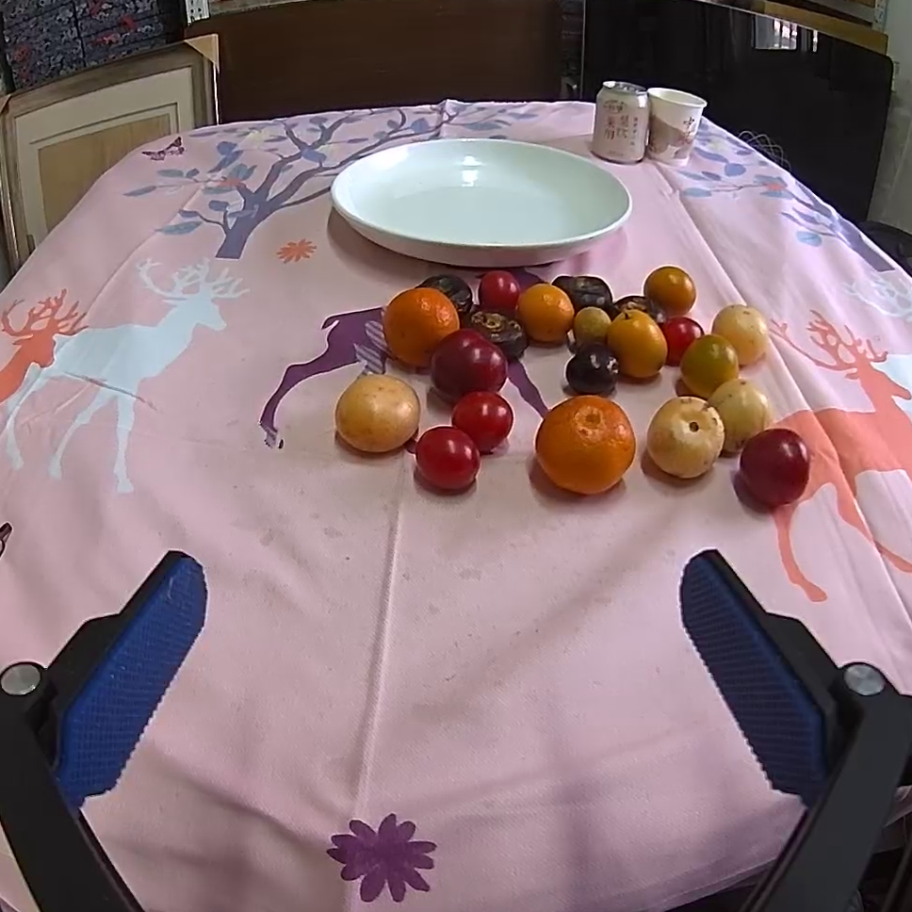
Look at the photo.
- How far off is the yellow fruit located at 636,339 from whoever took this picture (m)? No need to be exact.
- 0.32 meters.
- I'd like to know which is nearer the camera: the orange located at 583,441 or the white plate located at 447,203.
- The orange.
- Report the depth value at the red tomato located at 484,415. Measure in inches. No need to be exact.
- 11 inches.
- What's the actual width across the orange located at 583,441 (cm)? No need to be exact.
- 5 centimeters.
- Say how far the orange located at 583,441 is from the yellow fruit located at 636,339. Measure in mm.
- 93 millimeters.
